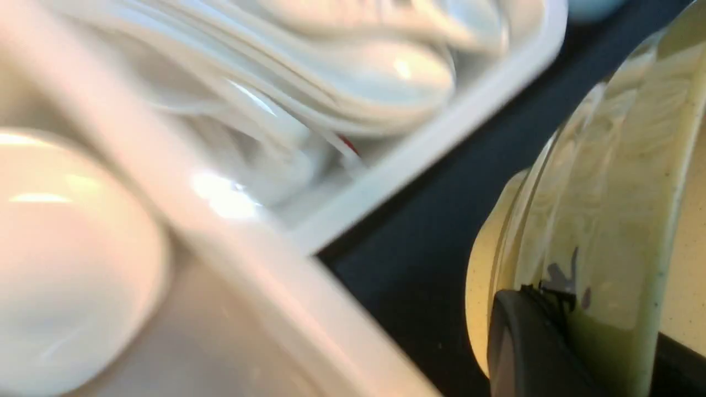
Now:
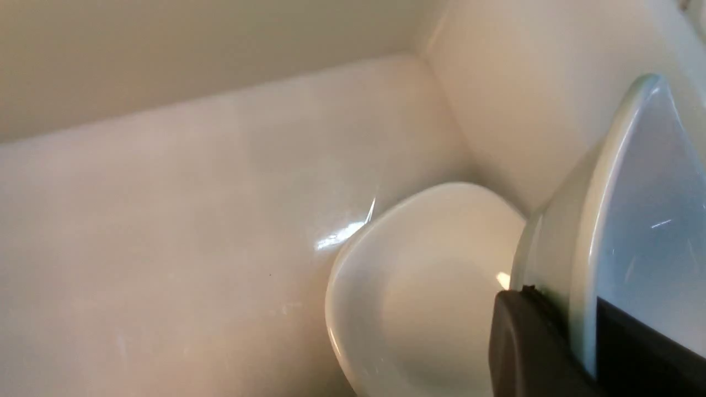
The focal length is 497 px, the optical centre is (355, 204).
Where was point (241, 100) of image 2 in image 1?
out of view
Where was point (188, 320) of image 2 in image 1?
out of view
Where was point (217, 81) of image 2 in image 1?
out of view
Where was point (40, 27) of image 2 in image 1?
out of view
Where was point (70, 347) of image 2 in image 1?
out of view
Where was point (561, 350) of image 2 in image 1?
on the gripper
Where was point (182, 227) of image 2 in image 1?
out of view
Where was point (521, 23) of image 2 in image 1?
out of view
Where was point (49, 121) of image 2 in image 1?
out of view
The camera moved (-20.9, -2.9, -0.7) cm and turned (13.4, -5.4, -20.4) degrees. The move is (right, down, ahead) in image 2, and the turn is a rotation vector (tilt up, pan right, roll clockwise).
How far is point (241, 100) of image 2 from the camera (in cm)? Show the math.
Match in image 1: out of view, so can't triangulate
Estimated depth ≈ 31.2 cm
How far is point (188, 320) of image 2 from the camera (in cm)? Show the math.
Match in image 1: out of view, so can't triangulate
Estimated depth ≈ 26.7 cm
